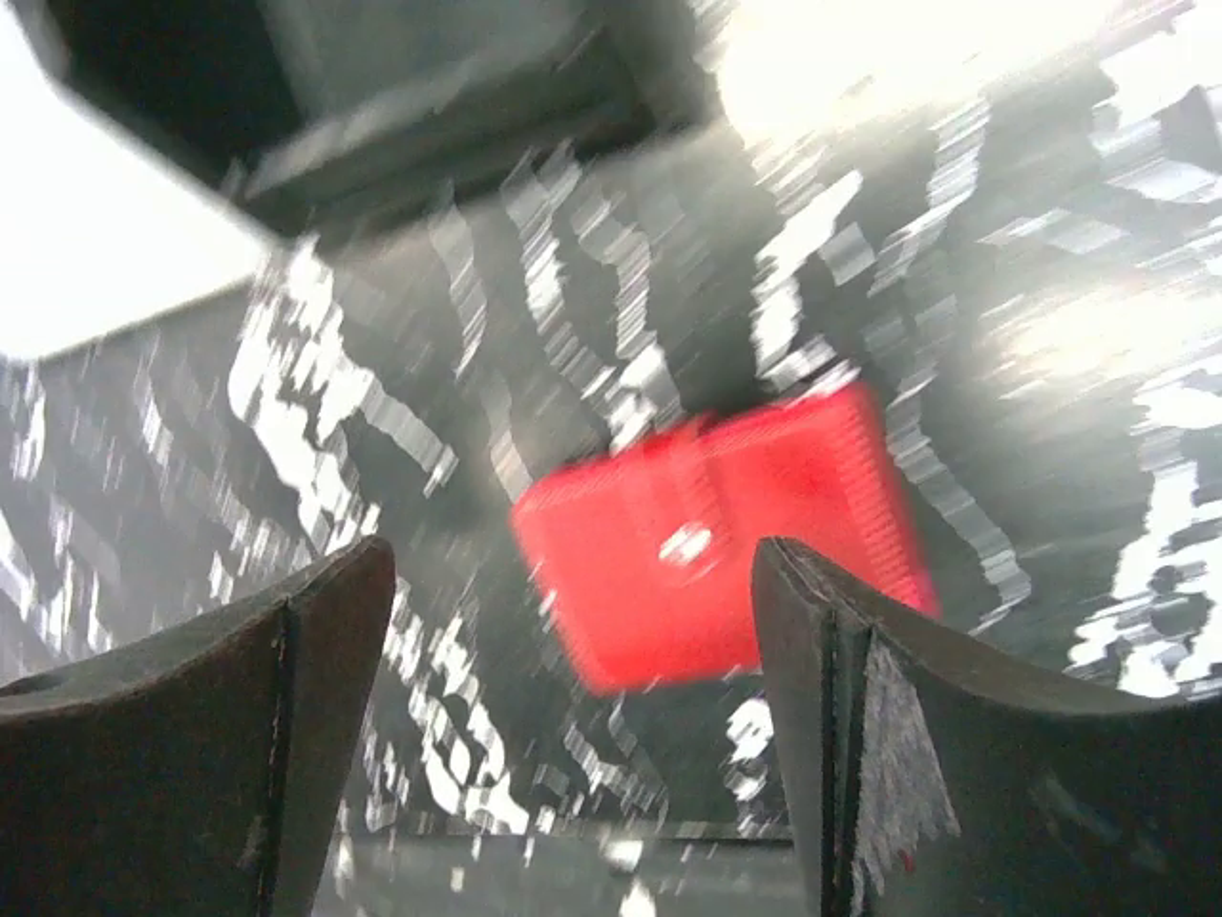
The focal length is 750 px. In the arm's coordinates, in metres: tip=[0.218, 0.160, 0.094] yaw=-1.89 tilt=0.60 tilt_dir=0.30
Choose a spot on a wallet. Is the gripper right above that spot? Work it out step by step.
Wallet: pixel (638, 535)
Spot straight below the gripper: (666, 440)
Error right in the picture ≈ -0.006 m
Error up in the picture ≈ -0.028 m
Picture right, in the arm's axes = (cos(yaw), sin(yaw)) = (cos(-1.89), sin(-1.89)) = (-0.314, -0.949)
Picture up, in the arm's axes = (-sin(yaw), cos(yaw)) = (0.949, -0.314)
Move = error right × picture right + error up × picture up = -0.006 × (-0.314, -0.949) + (-0.028) × (0.949, -0.314) = (-0.025, 0.014) m
Target = tip + move = (0.218, 0.160) + (-0.025, 0.014) = (0.193, 0.174) m
Distance to move = √((-0.025)² + 0.014²) = 0.029 m
Lined up (within 0.02 m)? 0.029 ≥ 0.02, so no
